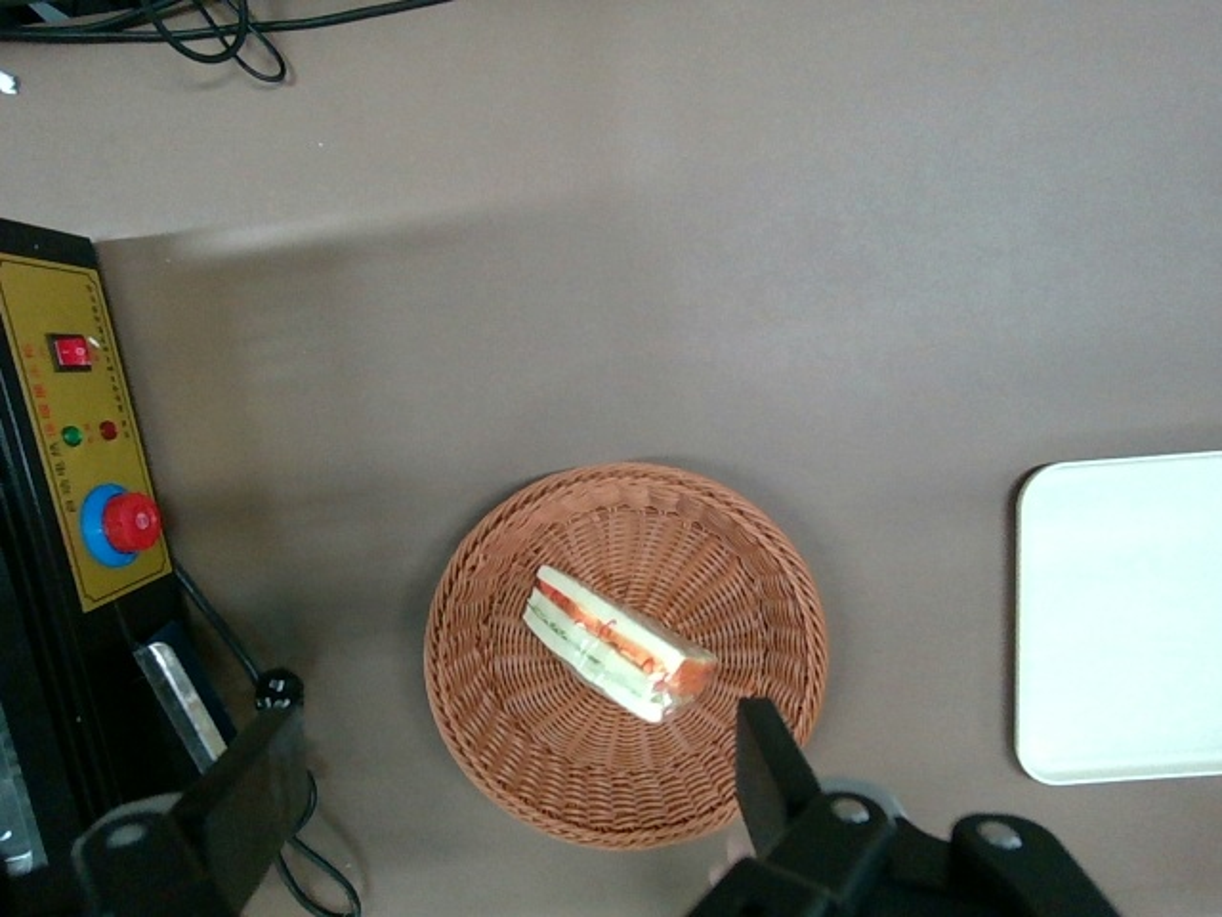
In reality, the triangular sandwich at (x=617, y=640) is 5.8 centimetres wide.
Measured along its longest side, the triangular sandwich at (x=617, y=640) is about 14.6 centimetres.
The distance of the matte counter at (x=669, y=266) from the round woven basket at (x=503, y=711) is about 36.6 centimetres.
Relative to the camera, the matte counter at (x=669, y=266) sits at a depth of 54.7 centimetres.
